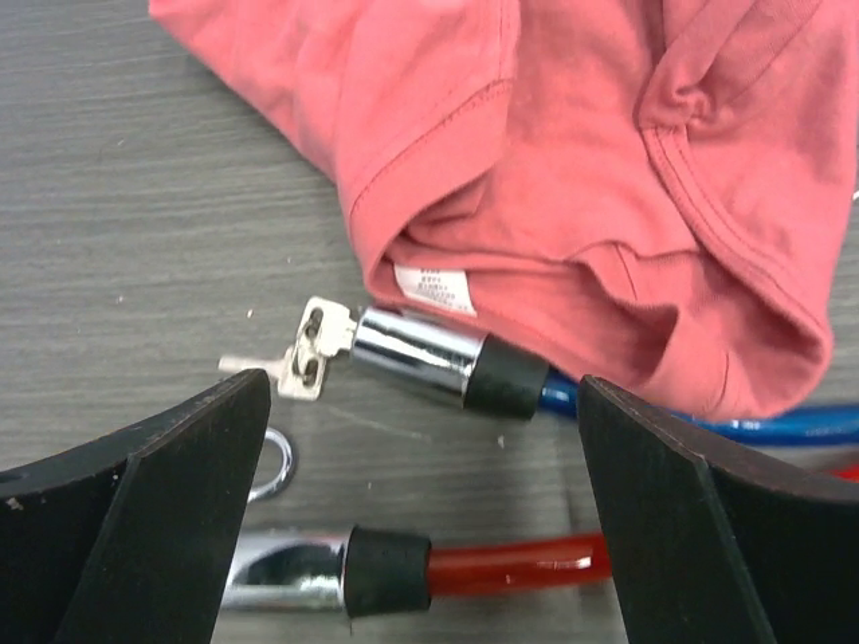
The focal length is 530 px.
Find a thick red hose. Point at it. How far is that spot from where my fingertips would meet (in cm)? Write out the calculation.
Where the fingertips would meet: at (421, 384), depth ≈ 14.9 cm
Thick red hose: at (571, 560), depth ≈ 14.1 cm
Ahead = object depth - fingertip depth = 14.1 - 14.9 = -0.8 cm
Right of the fingertips ≈ 4.0 cm
Down from the fingertips ≈ 4.6 cm
Straight-line distance = √(ahead² + right² + down²) = √((-0.8)² + 4.0² + 4.6²) = 6.1 cm
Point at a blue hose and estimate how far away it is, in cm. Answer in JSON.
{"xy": [834, 423], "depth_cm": 15.0}
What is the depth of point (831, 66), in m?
0.166
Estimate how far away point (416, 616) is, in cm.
15.3
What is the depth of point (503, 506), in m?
0.162
